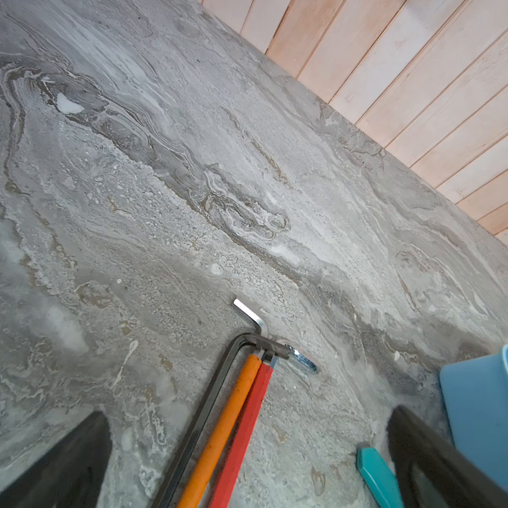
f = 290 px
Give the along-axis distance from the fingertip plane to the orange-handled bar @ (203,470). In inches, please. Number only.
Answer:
1.6
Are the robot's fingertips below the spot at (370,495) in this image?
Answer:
no
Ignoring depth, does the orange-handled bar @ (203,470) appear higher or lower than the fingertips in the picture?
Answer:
lower
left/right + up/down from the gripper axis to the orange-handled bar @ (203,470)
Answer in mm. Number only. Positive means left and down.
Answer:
26, 94
